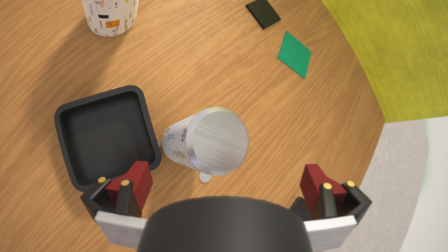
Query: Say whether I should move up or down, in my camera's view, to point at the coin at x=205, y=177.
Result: That's a move down.
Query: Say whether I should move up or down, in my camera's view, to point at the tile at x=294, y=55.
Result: That's a move up.
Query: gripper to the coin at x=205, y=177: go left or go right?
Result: Easy: left.
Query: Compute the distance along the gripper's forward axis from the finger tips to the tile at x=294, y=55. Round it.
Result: The tile at x=294, y=55 is 12 inches ahead.
